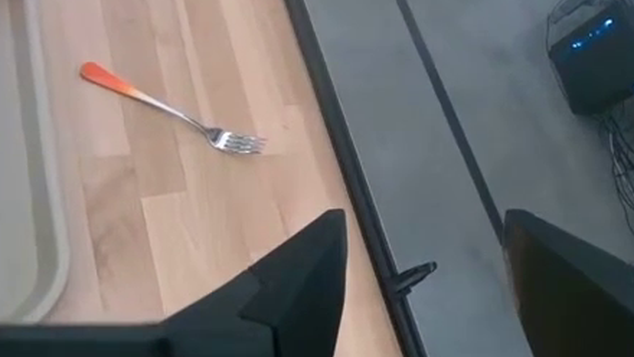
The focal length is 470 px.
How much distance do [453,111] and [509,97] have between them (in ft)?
1.64

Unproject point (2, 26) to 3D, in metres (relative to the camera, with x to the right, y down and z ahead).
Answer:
(-0.306, -0.150, 0.490)

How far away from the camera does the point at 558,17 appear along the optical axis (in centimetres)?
305.6

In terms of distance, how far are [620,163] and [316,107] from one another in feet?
9.31

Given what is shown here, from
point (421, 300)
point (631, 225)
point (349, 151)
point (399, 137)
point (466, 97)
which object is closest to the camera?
point (349, 151)

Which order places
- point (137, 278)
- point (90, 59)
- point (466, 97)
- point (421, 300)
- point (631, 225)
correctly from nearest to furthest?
point (137, 278) < point (90, 59) < point (421, 300) < point (466, 97) < point (631, 225)

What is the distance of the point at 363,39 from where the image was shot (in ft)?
6.76

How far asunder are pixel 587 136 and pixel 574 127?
0.401ft

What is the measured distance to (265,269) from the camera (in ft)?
0.26

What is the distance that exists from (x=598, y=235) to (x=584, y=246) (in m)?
2.74

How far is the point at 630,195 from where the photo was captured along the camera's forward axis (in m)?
2.69

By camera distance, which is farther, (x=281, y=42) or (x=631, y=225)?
(x=631, y=225)

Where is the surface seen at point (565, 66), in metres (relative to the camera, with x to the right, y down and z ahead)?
(1.566, -0.703, 2.765)

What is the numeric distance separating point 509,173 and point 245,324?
234.9 cm

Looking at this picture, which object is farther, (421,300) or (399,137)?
(399,137)

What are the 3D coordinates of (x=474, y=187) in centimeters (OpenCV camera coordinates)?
(71.5, 4.2, 206.1)

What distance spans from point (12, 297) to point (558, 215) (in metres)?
2.38

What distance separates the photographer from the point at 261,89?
60.8 cm

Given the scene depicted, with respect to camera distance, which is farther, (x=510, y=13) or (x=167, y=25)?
(x=510, y=13)

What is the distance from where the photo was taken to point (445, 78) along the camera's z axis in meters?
2.25

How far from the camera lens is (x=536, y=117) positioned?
2515mm

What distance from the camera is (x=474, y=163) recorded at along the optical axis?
212.0 centimetres

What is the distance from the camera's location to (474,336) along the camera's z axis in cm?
175.5
